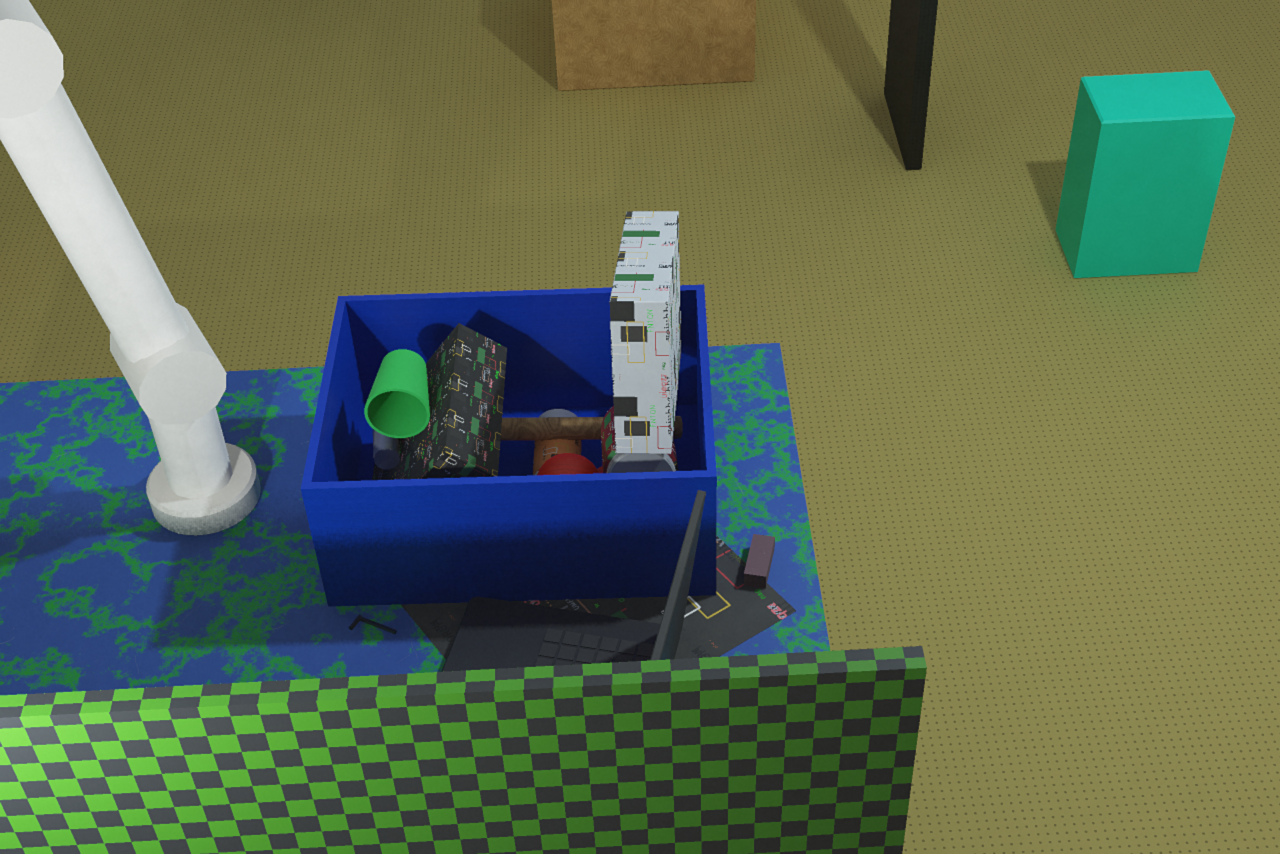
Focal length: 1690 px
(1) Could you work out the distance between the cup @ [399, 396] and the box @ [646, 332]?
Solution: Going straight from the cup @ [399, 396] to the box @ [646, 332] covers 33 cm.
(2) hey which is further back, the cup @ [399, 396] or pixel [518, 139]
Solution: Out of the cup @ [399, 396] and pixel [518, 139], the one further from the camera is pixel [518, 139].
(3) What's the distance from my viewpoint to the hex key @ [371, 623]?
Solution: The z-distance from the camera to the hex key @ [371, 623] is 171 cm.
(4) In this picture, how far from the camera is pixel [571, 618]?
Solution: The image puts pixel [571, 618] at a depth of 170 cm.
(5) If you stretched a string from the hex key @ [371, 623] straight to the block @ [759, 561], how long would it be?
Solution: A string stretched from the hex key @ [371, 623] to the block @ [759, 561] would measure 40 cm.
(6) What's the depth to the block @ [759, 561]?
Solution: From the lens, the block @ [759, 561] is about 174 cm away.
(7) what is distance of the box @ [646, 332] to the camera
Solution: From the viewpoint of this photo, the box @ [646, 332] is 159 cm away.
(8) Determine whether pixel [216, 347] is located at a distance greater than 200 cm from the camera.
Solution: Yep.
